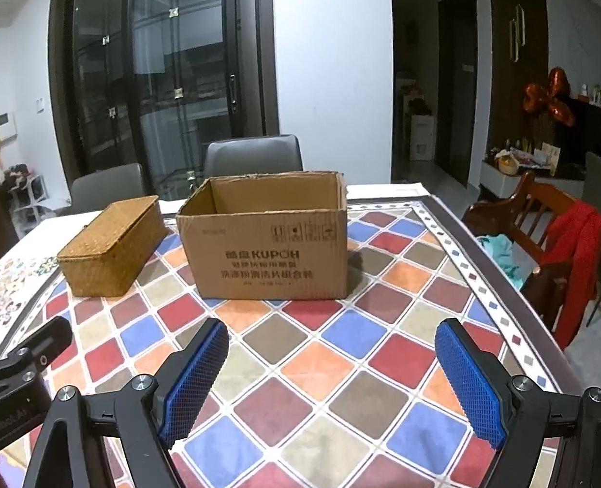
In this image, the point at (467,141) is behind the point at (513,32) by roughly 1.0 meters.
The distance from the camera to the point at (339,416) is 0.3 meters.
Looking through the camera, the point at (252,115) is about 1.5 meters away.
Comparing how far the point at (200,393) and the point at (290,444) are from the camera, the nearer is the point at (200,393).
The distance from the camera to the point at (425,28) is 2.8 meters.
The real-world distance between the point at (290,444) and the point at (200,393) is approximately 0.2 meters.
